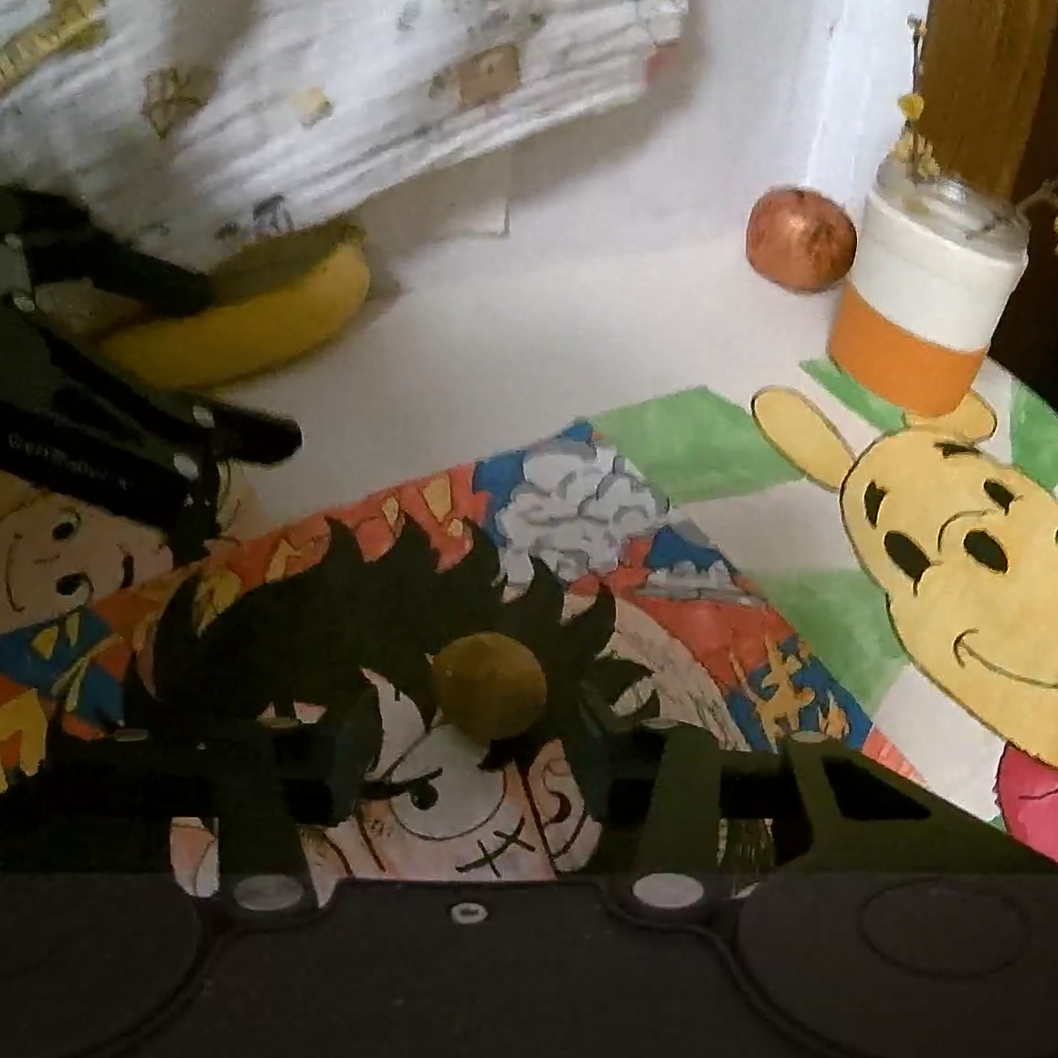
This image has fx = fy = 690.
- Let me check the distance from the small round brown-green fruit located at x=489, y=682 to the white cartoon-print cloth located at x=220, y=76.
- Roughly 23.4 centimetres.
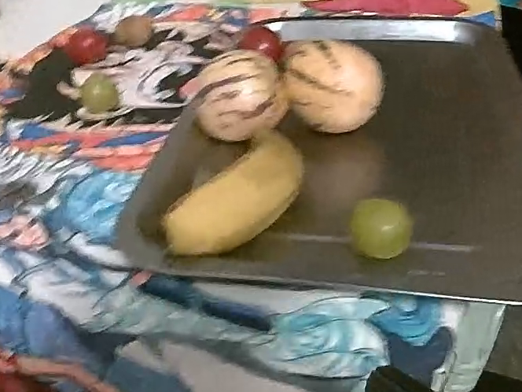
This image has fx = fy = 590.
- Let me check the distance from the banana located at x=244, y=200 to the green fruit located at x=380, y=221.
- Roughly 5.6 centimetres.
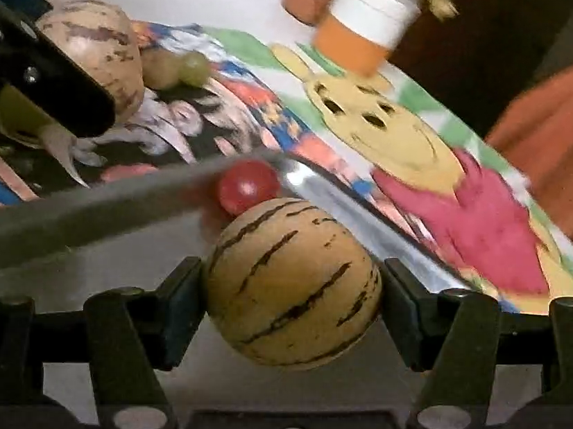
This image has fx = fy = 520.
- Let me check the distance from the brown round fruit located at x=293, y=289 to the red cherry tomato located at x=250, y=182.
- Roughly 13.6 centimetres.
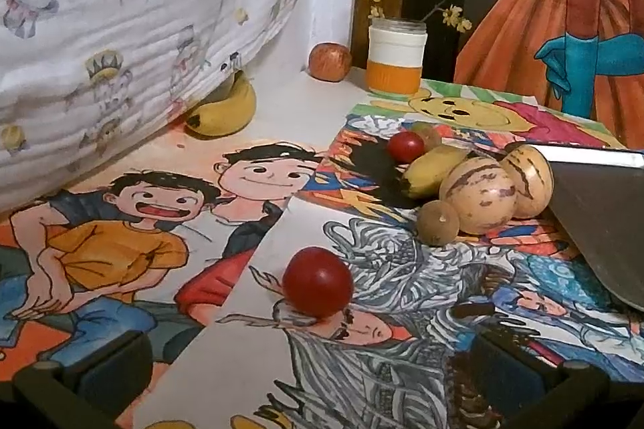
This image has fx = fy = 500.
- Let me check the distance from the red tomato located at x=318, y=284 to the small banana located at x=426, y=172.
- Roughly 16.8 centimetres.
